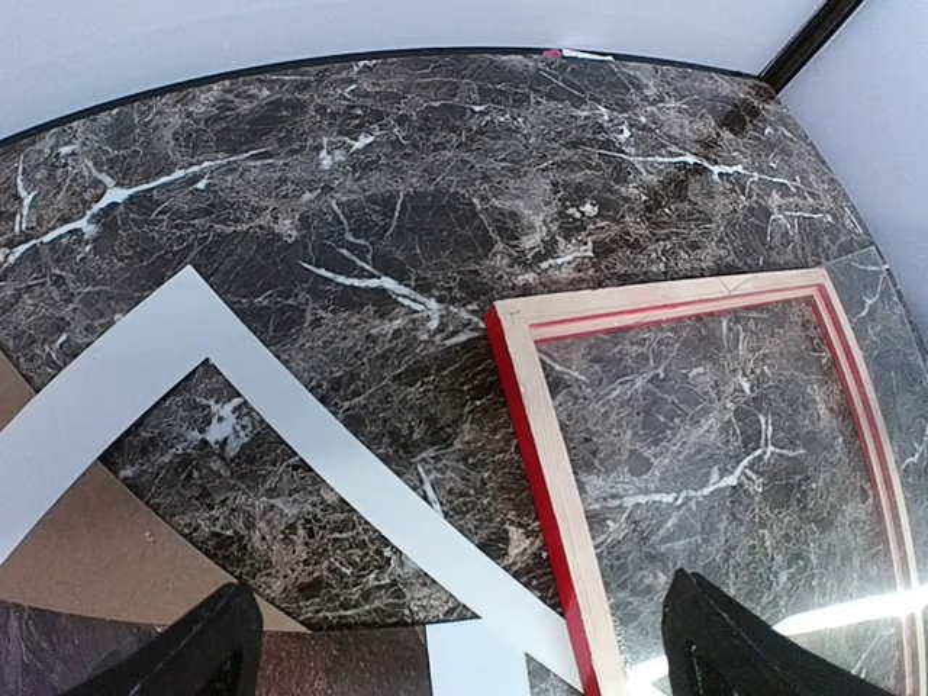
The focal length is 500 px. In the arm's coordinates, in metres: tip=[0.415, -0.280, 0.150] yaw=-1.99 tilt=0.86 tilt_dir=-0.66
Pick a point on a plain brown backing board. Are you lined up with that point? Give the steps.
Plain brown backing board: pixel (102, 557)
Going straight down, the gripper lands at: (385, 580)
Error right in the image ≈ -0.136 m
Error up in the image ≈ -0.002 m
Image right, in the arm's axes = (cos(yaw), sin(yaw)) = (cos(-1.99), sin(-1.99)) = (-0.407, -0.913)
Image up, in the arm's axes = (-sin(yaw), cos(yaw)) = (0.913, -0.407)
Move = error right × image right + error up × image up = -0.136 × (-0.407, -0.913) + (-0.002) × (0.913, -0.407) = (0.054, 0.125) m
New position = tip + move = (0.415, -0.280) + (0.054, 0.125) = (0.469, -0.155) m
Distance to move = √(0.054² + 0.125²) = 0.136 m
Lined up (within 0.02 m)? 0.136 ≥ 0.02, so no
